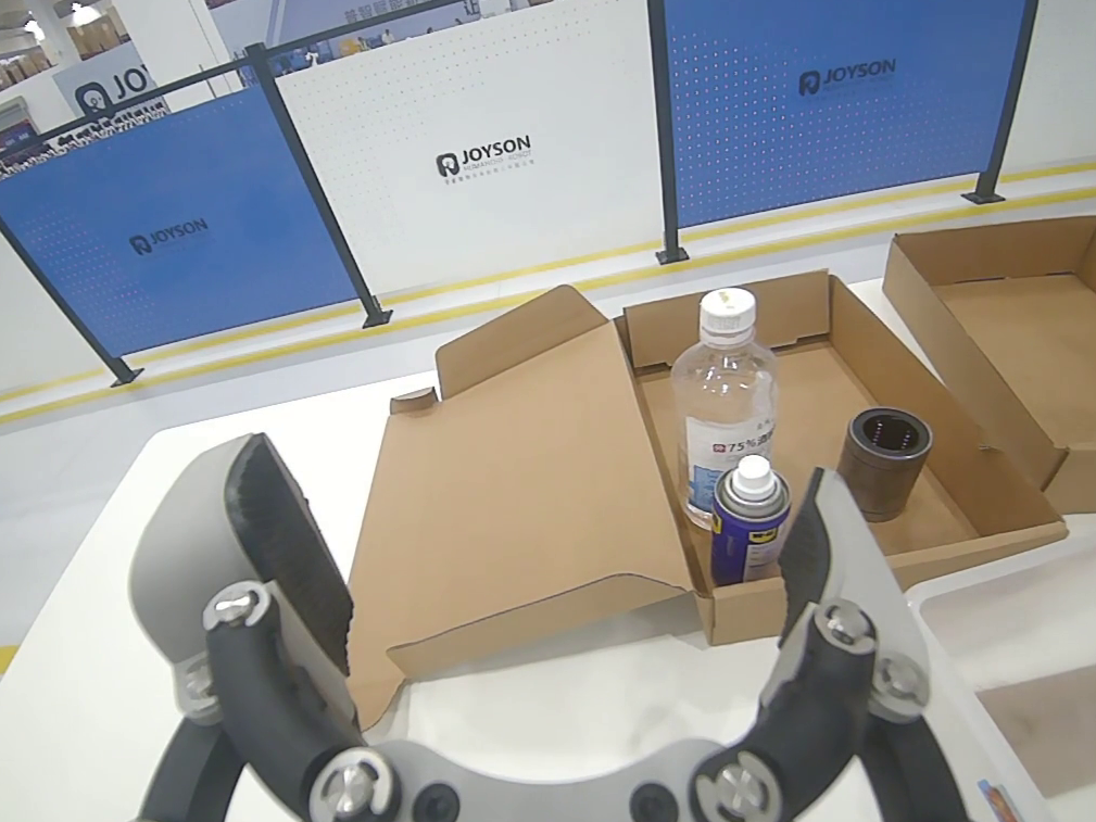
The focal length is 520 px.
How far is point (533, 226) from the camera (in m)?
2.353
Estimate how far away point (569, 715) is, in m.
0.327
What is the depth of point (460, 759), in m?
0.319
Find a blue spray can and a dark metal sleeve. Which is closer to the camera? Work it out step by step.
Blue spray can: at (746, 523), depth ≈ 29.7 cm
Dark metal sleeve: at (885, 457), depth ≈ 33.2 cm
Compare the depths: 29.7 < 33.2
Closer to the camera: blue spray can
